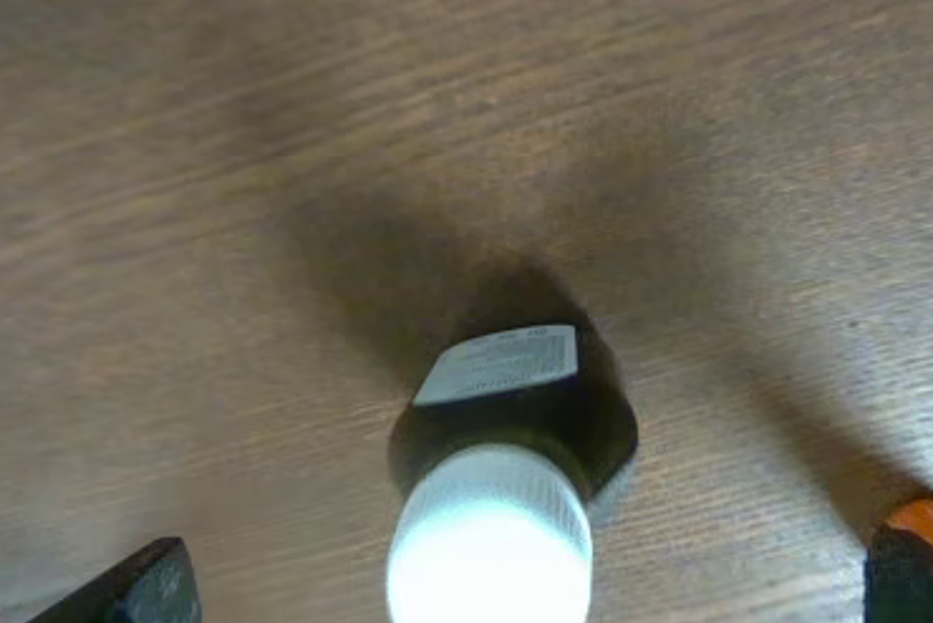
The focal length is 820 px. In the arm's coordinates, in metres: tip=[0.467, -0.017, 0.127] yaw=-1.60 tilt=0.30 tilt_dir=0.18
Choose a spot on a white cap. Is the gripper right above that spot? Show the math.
White cap: pixel (492, 535)
Going straight down, the gripper lands at: (509, 508)
Offset right in the image: about -0.002 m
Offset up in the image: about -0.003 m
Image right, in the arm's axes = (cos(yaw), sin(yaw)) = (cos(-1.60), sin(-1.60)) = (-0.029, -1.000)
Image up, in the arm's axes = (-sin(yaw), cos(yaw)) = (1.000, -0.029)
Move = offset right * image right + offset up * image up = -0.002 * (-0.029, -1.000) + (-0.003) * (1.000, -0.029) = (-0.003, 0.002) m
Goal = tip + move = (0.467, -0.017) + (-0.003, 0.002) = (0.464, -0.015) m
Distance to move = sqrt((-0.003)^2 + 0.002^2) = 0.004 m
Lined up (within 0.02 m)? 0.004 < 0.02, so yes
